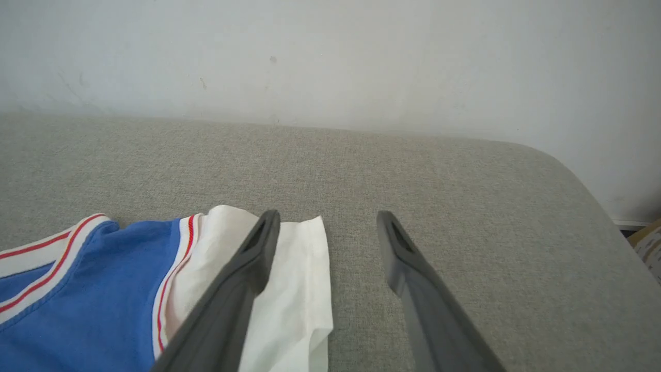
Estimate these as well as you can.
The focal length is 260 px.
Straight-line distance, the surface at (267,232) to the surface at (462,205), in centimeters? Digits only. 22.7
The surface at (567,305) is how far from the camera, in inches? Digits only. 7.6
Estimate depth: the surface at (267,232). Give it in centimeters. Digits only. 9.3
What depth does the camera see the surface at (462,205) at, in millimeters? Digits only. 256
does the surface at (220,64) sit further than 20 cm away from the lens Yes
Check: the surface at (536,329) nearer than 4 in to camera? No
